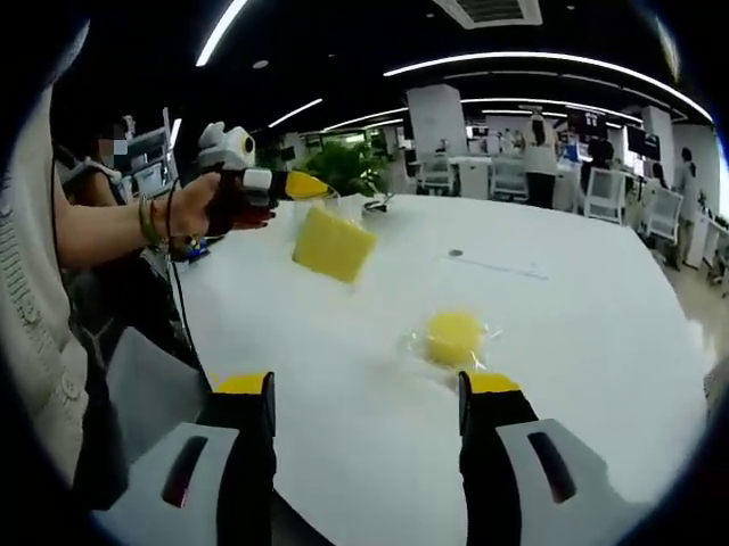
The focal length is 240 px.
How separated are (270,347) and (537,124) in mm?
2948

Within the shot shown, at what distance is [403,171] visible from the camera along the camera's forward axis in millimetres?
4717

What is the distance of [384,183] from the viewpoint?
2.843ft

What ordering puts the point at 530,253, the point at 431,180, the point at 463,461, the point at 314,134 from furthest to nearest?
the point at 314,134 → the point at 431,180 → the point at 530,253 → the point at 463,461

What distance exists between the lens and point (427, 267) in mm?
553

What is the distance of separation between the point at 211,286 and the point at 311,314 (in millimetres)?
446

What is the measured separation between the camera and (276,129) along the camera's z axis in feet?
17.09

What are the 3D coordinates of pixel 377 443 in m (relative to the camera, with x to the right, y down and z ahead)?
(0.013, 0.199, 0.223)

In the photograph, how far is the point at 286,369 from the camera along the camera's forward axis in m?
0.34

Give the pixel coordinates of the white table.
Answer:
[594,341]

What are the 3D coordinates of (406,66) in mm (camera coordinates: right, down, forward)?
(720, -3677, 3158)

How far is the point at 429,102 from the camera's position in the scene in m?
4.37

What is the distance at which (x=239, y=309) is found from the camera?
1.705ft

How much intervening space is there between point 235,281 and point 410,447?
663 millimetres

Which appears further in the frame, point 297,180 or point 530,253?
point 530,253

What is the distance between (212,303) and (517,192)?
3171 millimetres

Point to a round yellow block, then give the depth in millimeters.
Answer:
(456,338), 301 millimeters

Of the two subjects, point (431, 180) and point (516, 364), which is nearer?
point (516, 364)

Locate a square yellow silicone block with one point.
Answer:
[333,246]

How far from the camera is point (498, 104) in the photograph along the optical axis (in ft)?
13.76
